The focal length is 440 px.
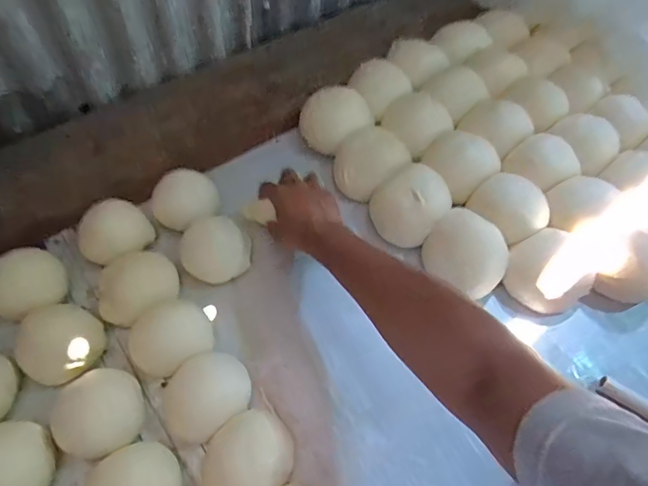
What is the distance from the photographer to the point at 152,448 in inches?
18.44

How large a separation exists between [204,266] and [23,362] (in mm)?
228

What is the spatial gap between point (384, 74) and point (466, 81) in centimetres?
14.2

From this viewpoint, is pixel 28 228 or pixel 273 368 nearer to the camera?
pixel 273 368

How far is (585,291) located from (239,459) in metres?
0.49

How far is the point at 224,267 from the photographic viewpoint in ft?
1.94

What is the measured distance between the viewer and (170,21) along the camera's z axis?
2.389 ft

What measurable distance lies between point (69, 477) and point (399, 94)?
730 mm

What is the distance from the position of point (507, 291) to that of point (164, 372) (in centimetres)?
45.9

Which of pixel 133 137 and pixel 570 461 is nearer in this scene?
pixel 570 461

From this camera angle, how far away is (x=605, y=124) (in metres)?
0.70

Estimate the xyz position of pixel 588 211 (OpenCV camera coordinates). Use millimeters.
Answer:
(381, -45, 637)

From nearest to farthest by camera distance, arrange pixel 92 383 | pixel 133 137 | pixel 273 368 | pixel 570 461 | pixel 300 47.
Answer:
pixel 570 461 → pixel 92 383 → pixel 273 368 → pixel 133 137 → pixel 300 47

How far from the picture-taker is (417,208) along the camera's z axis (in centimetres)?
61.8

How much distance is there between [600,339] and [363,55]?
0.63 metres

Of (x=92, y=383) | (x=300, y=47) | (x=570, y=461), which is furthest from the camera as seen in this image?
(x=300, y=47)

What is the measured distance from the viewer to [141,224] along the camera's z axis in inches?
23.70

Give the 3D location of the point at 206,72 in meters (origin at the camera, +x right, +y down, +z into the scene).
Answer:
(-0.218, -0.315, 0.809)

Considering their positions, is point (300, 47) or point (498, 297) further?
point (300, 47)

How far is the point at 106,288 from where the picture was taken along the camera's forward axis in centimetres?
54.4

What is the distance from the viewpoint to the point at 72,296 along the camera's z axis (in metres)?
0.56

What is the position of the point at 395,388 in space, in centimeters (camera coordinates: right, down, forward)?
(8.7, 17.9, 54.3)

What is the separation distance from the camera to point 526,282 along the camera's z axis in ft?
1.98
